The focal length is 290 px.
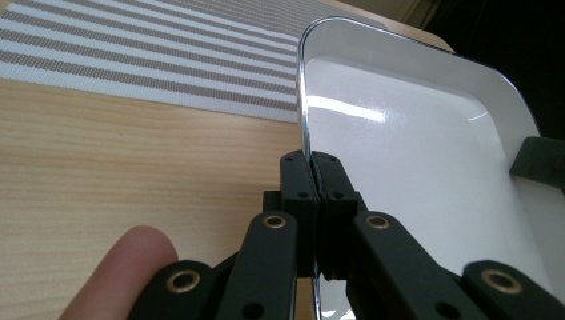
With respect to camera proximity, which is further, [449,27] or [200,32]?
[449,27]

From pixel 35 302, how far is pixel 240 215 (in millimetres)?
93

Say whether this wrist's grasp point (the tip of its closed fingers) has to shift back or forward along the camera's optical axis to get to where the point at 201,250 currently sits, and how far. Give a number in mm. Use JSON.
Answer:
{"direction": "forward", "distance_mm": 33}

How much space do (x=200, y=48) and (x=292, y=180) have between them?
0.215 m

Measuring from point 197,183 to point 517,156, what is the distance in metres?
0.200

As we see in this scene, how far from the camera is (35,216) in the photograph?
12.9cm

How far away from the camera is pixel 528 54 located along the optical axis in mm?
1064

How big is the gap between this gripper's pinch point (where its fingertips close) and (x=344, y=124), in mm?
61

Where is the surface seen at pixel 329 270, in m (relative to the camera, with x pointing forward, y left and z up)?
(0.082, -0.013, -0.031)

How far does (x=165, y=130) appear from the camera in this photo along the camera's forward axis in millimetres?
186

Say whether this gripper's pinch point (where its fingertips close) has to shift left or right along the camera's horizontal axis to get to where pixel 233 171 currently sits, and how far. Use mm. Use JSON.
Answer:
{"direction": "left", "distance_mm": 41}

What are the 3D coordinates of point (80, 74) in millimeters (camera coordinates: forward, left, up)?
(190, 134, 57)

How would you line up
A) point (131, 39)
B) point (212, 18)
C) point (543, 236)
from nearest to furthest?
point (543, 236) < point (131, 39) < point (212, 18)

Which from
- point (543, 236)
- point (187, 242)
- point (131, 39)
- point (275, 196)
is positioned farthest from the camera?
point (131, 39)

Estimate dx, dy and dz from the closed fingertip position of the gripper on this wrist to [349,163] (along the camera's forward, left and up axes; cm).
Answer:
(3.6, -2.5, 0.6)

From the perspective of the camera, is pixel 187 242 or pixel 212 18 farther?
pixel 212 18

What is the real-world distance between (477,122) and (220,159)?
176 mm

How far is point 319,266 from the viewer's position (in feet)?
0.272

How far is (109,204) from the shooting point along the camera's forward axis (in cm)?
14.4

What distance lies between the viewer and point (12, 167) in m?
0.139

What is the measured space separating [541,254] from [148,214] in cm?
22.2

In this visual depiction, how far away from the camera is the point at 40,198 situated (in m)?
0.135

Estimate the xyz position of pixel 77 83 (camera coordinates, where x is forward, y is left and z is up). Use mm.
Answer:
(185, 132, 50)

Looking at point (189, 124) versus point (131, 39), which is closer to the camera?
point (189, 124)

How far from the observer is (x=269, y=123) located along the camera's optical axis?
22.7 centimetres

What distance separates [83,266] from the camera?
0.407 ft

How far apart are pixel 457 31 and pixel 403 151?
142.7 centimetres
